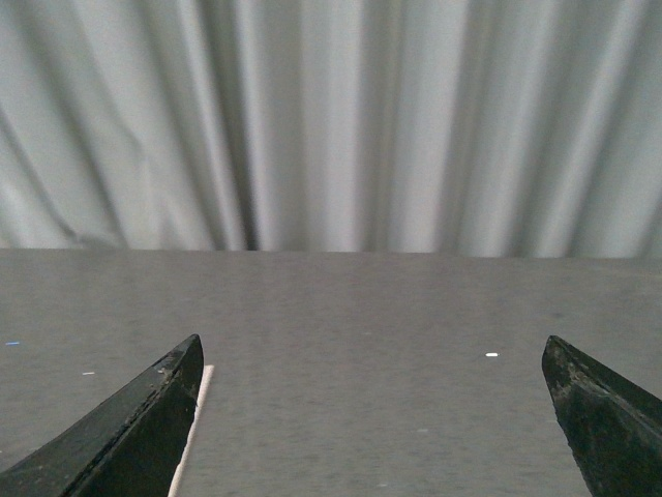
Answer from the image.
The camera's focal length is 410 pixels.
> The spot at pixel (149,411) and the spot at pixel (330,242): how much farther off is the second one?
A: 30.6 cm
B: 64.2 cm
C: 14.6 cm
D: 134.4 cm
B
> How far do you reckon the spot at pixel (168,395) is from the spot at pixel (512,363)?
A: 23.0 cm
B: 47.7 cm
B
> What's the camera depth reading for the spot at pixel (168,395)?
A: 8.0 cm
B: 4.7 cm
A
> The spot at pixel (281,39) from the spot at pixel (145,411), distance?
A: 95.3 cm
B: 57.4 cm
B
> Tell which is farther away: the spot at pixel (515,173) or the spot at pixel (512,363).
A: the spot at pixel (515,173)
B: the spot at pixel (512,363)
A
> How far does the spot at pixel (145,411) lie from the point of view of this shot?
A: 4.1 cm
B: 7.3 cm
B
